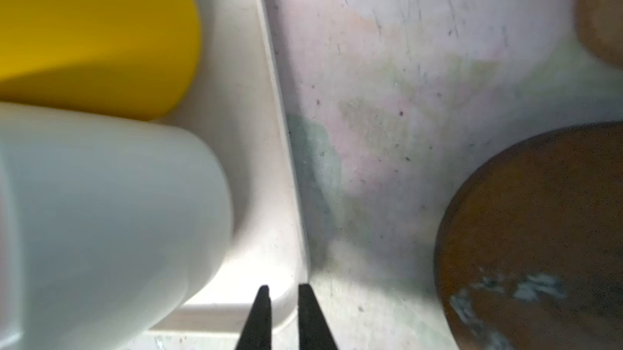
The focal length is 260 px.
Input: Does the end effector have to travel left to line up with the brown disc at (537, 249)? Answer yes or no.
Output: No
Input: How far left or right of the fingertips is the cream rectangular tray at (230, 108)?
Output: Around 27mm left.
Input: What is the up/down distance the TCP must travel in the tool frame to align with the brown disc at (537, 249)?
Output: I'd say 17mm up.
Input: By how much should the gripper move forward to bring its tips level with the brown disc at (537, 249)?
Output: Approx. 5mm.
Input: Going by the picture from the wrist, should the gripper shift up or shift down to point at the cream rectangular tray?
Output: Shift up, then it points at the cream rectangular tray.
